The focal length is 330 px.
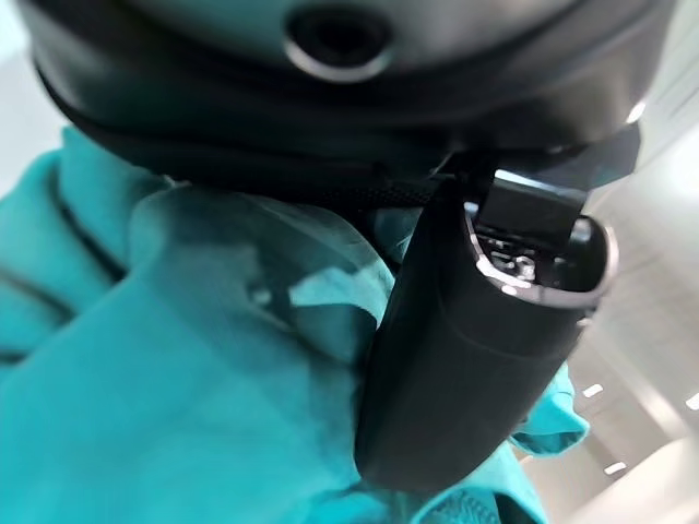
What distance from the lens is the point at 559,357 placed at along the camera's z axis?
7.8 cm

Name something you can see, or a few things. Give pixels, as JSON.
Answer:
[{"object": "teal cloth", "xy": [164, 382]}]

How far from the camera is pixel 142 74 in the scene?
0.069m

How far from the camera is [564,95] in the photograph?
0.201 ft

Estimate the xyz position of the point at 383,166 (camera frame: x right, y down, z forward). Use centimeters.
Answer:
(0.5, -2.7, 8.3)

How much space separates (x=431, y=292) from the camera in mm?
77

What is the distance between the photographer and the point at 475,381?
79 millimetres

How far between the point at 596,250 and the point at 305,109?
0.245ft

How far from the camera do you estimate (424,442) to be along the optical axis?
8.9 cm

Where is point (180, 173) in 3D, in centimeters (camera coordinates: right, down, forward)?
(-5.3, -2.9, 9.5)

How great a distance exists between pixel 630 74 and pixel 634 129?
3.5cm

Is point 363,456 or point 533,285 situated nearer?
point 533,285

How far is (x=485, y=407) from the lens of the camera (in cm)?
8.3

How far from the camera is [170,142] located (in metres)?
0.086

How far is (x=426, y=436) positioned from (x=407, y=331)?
30 mm

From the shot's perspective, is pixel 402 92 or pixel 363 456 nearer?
pixel 402 92
